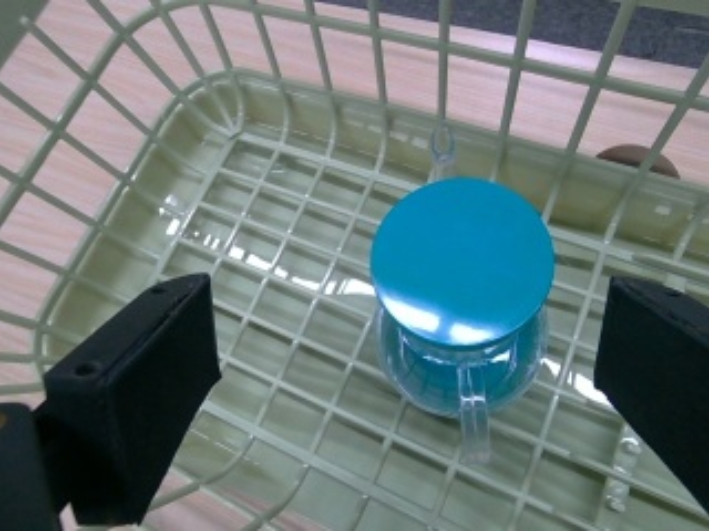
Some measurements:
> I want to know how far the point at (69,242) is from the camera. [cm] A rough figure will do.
32
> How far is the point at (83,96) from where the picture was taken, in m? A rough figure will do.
0.22
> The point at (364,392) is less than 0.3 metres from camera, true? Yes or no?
Yes
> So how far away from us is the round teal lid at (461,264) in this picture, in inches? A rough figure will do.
4
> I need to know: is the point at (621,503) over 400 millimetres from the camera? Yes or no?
No
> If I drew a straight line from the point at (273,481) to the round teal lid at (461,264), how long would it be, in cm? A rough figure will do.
18
